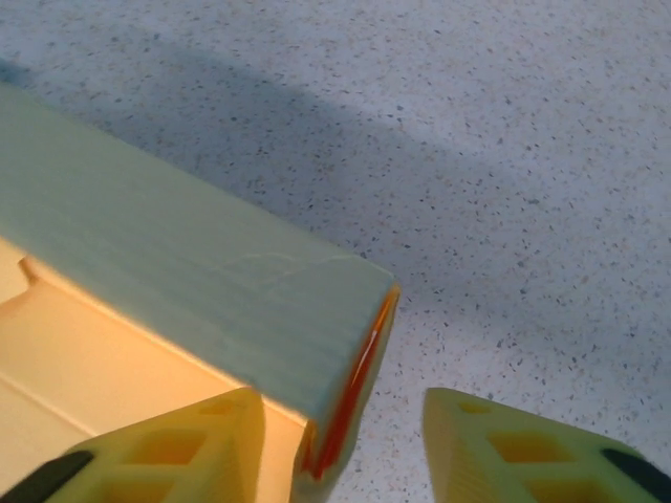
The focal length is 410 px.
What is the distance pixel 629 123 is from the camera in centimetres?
29.0

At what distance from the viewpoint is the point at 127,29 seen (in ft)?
0.894

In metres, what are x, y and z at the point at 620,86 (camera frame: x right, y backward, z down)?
(0.207, -0.296, -0.124)

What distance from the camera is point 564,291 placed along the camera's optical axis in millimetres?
259

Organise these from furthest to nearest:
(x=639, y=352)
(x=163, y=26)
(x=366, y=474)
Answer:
(x=163, y=26) > (x=639, y=352) > (x=366, y=474)

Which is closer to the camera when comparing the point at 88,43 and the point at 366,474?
the point at 366,474

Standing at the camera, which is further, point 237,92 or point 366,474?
point 237,92

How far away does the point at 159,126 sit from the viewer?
0.853 feet

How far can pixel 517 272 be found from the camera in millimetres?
259

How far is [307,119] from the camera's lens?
269mm

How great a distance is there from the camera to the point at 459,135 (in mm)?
277

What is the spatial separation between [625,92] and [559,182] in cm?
9.4

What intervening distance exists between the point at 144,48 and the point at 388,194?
0.189m

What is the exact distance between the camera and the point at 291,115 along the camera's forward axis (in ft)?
0.883

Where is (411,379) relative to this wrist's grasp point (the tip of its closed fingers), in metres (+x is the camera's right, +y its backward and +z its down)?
(0.042, -0.146, 0.038)

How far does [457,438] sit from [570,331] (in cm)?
22.4

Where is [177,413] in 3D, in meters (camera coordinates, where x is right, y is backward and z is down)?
(-0.030, -0.078, 0.030)

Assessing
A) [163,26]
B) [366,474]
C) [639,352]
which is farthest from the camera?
[163,26]

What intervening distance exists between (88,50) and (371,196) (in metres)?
0.209

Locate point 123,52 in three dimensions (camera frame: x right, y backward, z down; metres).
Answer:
(-0.141, -0.269, -0.134)

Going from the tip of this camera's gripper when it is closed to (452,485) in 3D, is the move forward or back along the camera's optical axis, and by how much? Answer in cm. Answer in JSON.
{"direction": "back", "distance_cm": 2.1}

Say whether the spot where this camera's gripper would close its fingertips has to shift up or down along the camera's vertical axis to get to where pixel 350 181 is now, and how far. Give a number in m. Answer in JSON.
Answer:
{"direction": "up", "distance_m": 0.082}

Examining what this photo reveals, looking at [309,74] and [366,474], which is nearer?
[366,474]

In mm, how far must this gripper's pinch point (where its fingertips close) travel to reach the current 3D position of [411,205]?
188

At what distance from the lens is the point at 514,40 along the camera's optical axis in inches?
11.71

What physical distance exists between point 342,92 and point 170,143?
4.60 inches

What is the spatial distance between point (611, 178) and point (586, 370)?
0.433 feet
